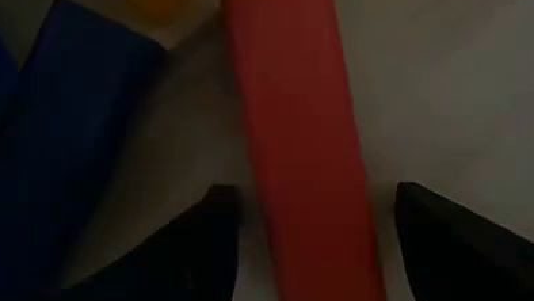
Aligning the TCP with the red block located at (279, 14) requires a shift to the left.
